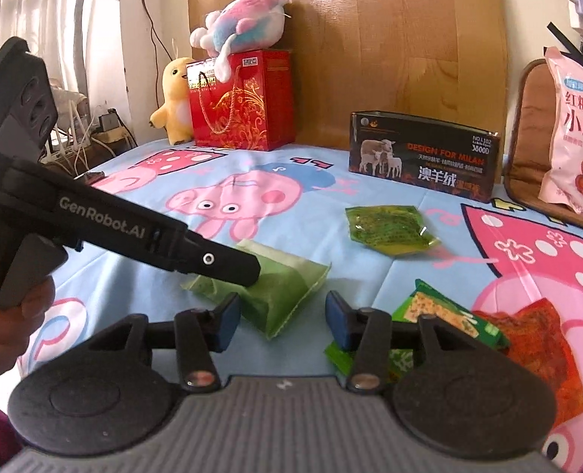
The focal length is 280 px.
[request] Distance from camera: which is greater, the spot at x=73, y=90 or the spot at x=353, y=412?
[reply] spot at x=73, y=90
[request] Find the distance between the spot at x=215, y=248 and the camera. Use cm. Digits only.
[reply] 13.0
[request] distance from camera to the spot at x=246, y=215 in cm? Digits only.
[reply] 27.4
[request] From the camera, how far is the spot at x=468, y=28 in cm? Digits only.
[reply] 28.4
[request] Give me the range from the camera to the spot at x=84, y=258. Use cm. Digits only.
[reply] 22.1
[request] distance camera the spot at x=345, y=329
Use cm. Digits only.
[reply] 9.3
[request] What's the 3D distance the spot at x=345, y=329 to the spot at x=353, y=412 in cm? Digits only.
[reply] 4.7
